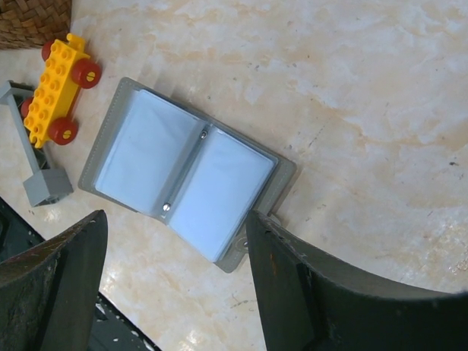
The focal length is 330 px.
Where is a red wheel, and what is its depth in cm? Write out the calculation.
Pixel: (85, 70)
Opposite edges: (78, 83), (94, 62)
Size in the image = √((94 − 78)² + (83 − 62)²) = 26 px
Physical size ≈ 2.6 cm
Depth = focal length × physical size / size in the image = 330 × 2.6 / 26 = 33.0 cm
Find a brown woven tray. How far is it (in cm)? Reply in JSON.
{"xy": [1, 23], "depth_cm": 29.9}
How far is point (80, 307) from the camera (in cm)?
10.7
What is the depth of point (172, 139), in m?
0.267
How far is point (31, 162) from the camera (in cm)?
34.7
